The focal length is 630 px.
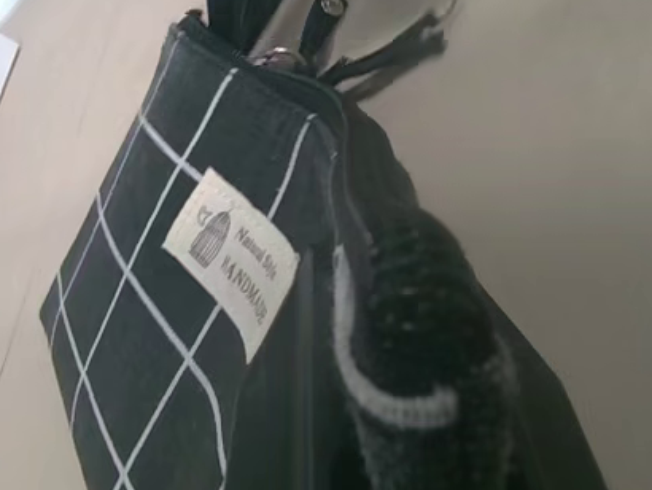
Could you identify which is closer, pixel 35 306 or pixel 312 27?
pixel 312 27

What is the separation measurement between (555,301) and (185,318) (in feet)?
0.271

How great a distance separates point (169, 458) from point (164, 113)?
0.304 feet

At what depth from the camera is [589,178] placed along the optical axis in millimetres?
113

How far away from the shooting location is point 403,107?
0.514 feet

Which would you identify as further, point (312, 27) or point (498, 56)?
point (312, 27)

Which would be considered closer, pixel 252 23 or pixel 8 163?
pixel 252 23

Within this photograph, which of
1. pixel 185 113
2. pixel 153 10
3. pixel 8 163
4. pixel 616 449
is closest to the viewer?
pixel 616 449

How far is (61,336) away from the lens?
0.206 meters

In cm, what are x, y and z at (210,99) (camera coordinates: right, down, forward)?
(-3.0, -3.7, 15.8)

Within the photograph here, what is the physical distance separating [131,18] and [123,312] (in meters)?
0.250

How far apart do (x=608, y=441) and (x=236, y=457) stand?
0.191ft

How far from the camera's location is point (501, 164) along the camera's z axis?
12.8 cm

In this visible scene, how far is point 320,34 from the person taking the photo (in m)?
0.184

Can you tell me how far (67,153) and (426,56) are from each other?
24.0 centimetres

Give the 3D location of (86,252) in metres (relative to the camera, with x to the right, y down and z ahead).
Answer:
(-0.079, 0.002, 0.204)

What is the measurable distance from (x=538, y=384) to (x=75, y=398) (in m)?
0.153

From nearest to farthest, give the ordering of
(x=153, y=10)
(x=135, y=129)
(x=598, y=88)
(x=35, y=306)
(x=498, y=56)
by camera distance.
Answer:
(x=598, y=88)
(x=498, y=56)
(x=135, y=129)
(x=35, y=306)
(x=153, y=10)

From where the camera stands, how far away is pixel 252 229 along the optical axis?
13.3cm

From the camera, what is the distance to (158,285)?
0.160m

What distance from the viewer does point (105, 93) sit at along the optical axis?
33.1 centimetres

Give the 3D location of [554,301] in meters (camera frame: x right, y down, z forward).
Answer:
(0.039, 0.010, 0.108)

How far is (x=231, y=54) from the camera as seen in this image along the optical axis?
15.9cm
